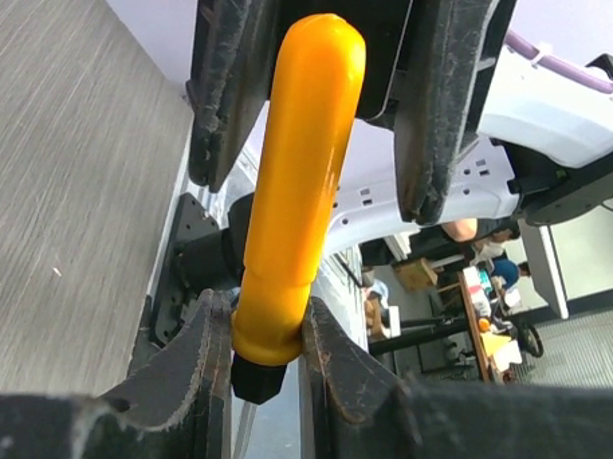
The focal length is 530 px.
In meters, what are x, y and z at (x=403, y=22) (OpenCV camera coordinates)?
(0.028, -0.061, 0.157)

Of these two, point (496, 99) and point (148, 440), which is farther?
point (496, 99)

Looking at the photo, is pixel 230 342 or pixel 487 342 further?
pixel 487 342

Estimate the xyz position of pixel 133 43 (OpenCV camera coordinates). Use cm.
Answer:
(-21.1, -22.6, 63.1)

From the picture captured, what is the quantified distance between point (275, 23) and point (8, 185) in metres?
0.334

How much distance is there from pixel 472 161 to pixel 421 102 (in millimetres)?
401

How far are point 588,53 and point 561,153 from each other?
369 millimetres

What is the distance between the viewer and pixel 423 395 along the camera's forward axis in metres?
0.037

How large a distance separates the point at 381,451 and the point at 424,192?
0.058 m

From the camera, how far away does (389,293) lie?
14.203 ft

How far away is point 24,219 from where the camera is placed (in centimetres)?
39.2

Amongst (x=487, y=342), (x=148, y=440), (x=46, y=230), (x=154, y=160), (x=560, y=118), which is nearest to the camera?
(x=148, y=440)

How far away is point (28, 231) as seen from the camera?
39.3 cm

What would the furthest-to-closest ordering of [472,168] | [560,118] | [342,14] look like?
1. [472,168]
2. [560,118]
3. [342,14]

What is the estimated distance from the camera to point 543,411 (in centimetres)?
3.4

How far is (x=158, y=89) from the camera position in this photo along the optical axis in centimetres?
65.2

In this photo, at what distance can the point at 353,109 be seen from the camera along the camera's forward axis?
0.096 metres

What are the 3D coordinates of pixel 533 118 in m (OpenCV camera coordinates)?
(0.158, -0.077, 0.375)

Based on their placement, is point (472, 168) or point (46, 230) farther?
point (472, 168)

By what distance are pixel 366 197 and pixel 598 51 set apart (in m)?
0.438

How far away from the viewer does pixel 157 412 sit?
2.58 inches

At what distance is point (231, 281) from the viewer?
1.714 ft

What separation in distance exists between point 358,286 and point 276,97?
3.528 ft
